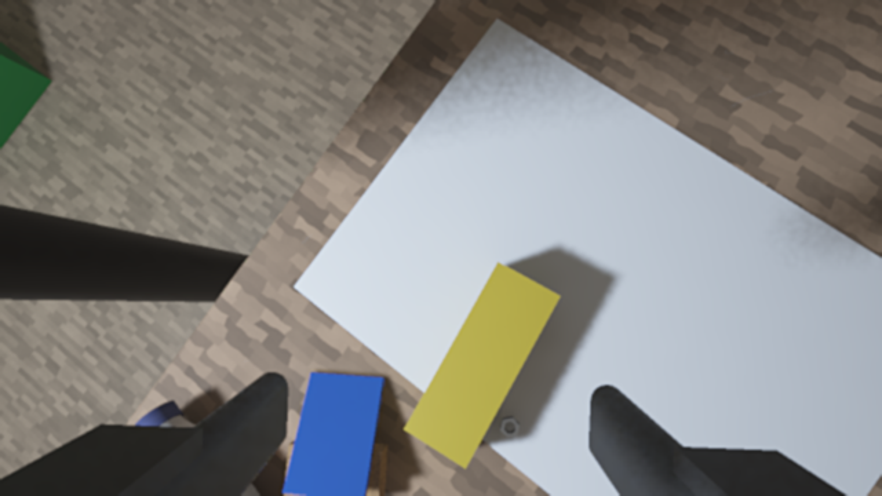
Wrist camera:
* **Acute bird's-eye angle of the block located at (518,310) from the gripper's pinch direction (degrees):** 62
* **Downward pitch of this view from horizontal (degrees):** 80
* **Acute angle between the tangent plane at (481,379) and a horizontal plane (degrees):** 0
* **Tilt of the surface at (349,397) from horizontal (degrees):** 23
